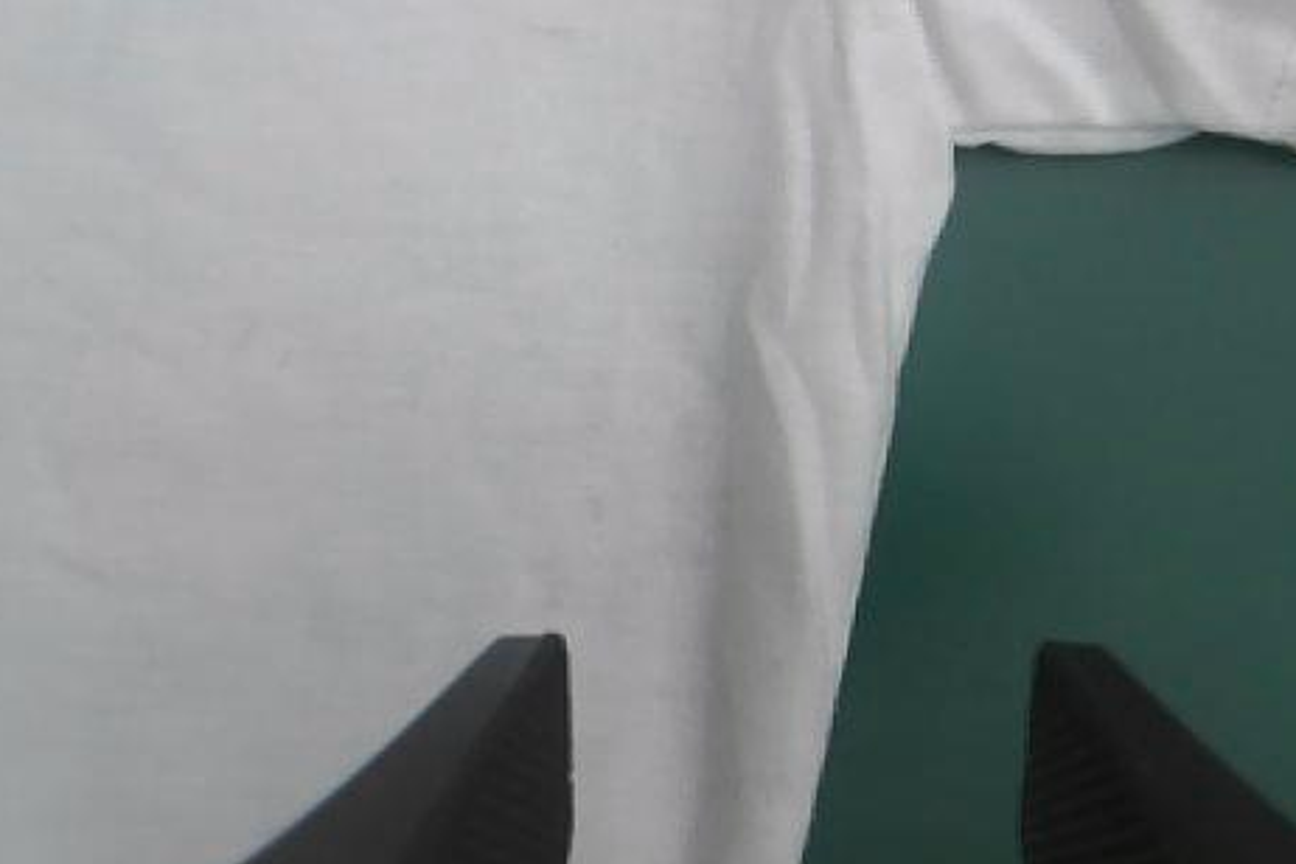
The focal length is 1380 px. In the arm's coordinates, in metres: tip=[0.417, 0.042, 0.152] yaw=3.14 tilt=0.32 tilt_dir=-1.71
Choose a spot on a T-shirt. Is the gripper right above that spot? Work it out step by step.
T-shirt: at (424, 161)
Going straight down, the gripper lands at: (770, 589)
Gap right in the image ≈ -0.047 m
Gap up in the image ≈ 0.057 m
Image right, in the arm's axes = (cos(yaw), sin(yaw)) = (cos(3.14), sin(3.14)) = (-1.000, 0.002)
Image up, in the arm's axes = (-sin(yaw), cos(yaw)) = (-0.002, -1.000)
Move = gap right * image right + gap up * image up = -0.047 * (-1.000, 0.002) + 0.057 * (-0.002, -1.000) = (0.047, -0.057) m
Target = tip + move = (0.417, 0.042) + (0.047, -0.057) = (0.464, -0.015) m
Distance to move = sqrt(0.047^2 + (-0.057)^2) = 0.074 m
Lined up (within 0.02 m)? 0.074 >= 0.02, so no
